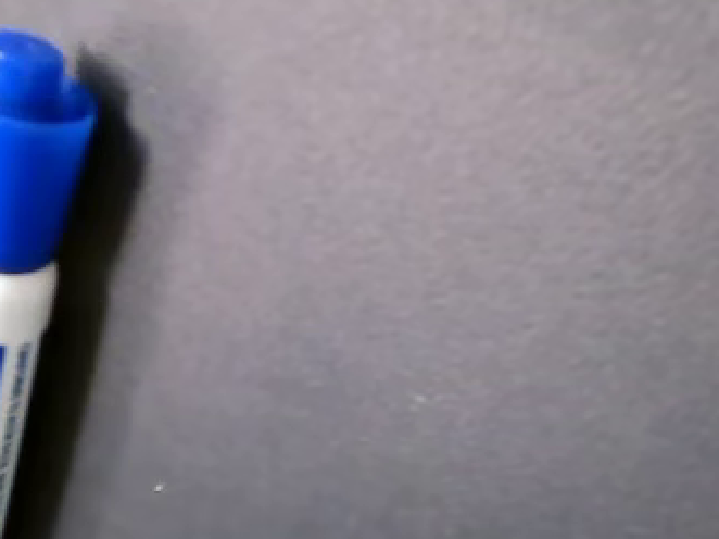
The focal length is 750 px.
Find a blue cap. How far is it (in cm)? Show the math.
Position in the image: (14, 120)
Endpoints: (15, 31), (15, 272)
Apparent span = 272 - 31 = 241 px
Actual span ~ 3.0 cm
Distance = focal length * actual span / apparent span = 750 * 3.0 / 241 = 9.3 cm
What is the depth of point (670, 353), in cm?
6.9
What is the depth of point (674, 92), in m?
0.062
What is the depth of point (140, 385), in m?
0.115
